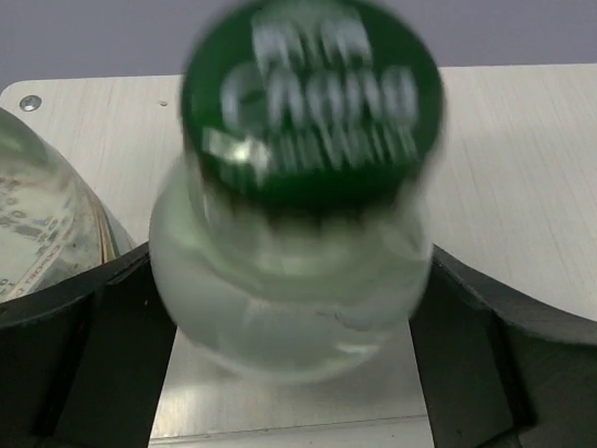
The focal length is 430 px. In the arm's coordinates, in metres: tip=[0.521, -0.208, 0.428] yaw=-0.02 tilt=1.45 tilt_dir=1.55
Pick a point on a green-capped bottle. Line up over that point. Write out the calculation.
Green-capped bottle: at (290, 248)
Going straight down, the gripper lands at: (295, 238)
Offset right in the picture: about -0.002 m
Offset up in the picture: about -0.013 m
Picture right, in the arm's axes = (cos(yaw), sin(yaw)) = (cos(-0.02), sin(-0.02)) = (1.000, -0.020)
Picture up, in the arm's axes = (-sin(yaw), cos(yaw)) = (0.020, 1.000)
Move = offset right * picture right + offset up * picture up = -0.002 * (1.000, -0.020) + (-0.013) * (0.020, 1.000) = (-0.002, -0.013) m
Target = tip + move = (0.521, -0.208) + (-0.002, -0.013) = (0.519, -0.221) m
Distance to move = sqrt((-0.002)^2 + (-0.013)^2) = 0.013 m
Lined up before moving (within 0.02 m)? 0.013 < 0.02, so yes
